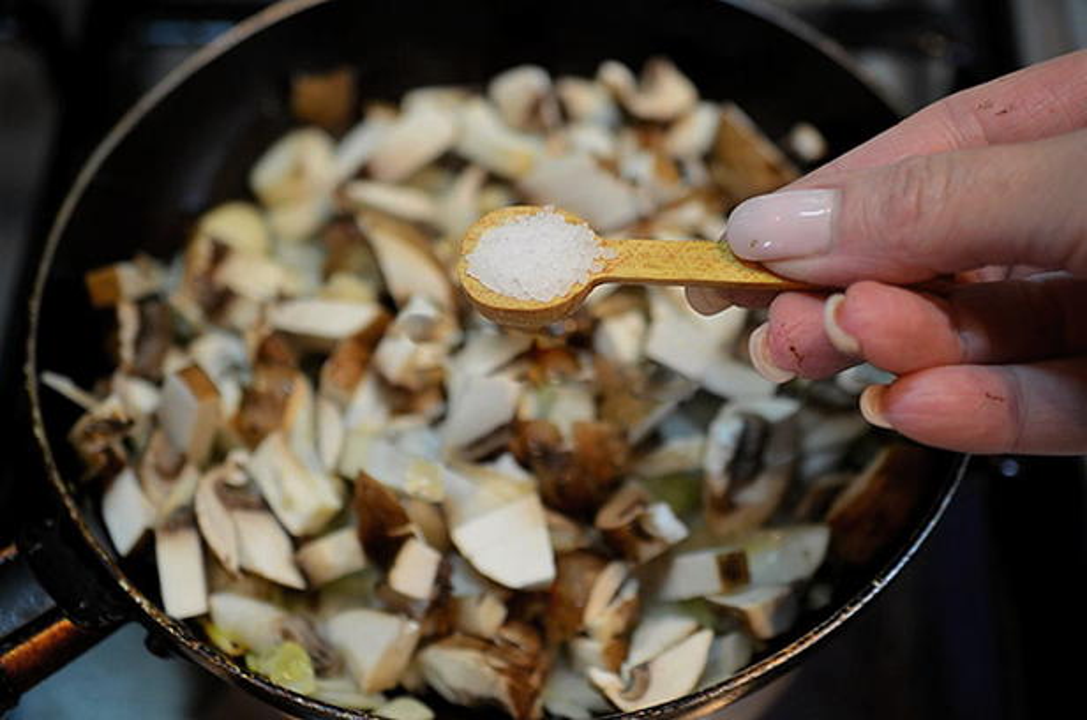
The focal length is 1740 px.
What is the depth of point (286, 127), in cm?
43.6
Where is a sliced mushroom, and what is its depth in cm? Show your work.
Pixel: (749, 463)
Edges: (722, 535), (773, 397)
Size in the image = sqrt((773 - 722)**2 + (535 - 397)**2) = 147 px
Real size ~ 3.0 cm
Depth = focal length * real size / size in the image = 1740 * 3.0 / 147 = 35.5 cm
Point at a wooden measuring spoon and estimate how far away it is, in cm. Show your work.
Pixel: (613, 269)
Edges: (457, 276), (807, 286)
Size in the image = sqrt((807 - 457)**2 + (286 - 276)**2) = 350 px
Real size ~ 6.1 cm
Depth = focal length * real size / size in the image = 1740 * 6.1 / 350 = 30.3 cm
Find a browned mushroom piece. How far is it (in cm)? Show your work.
Pixel: (879, 502)
Edges: (837, 556), (922, 449)
Size in the image = sqrt((922 - 837)**2 + (556 - 449)**2) = 137 px
Real size ~ 2.7 cm
Depth = focal length * real size / size in the image = 1740 * 2.7 / 137 = 34.3 cm
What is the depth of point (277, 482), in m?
0.355
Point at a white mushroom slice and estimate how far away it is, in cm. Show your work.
Pixel: (659, 675)
Edges: (607, 697), (708, 652)
Size in the image = sqrt((708 - 607)**2 + (697 - 652)**2) = 111 px
Real size ~ 2.1 cm
Depth = focal length * real size / size in the image = 1740 * 2.1 / 111 = 32.9 cm
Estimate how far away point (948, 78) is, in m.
0.444
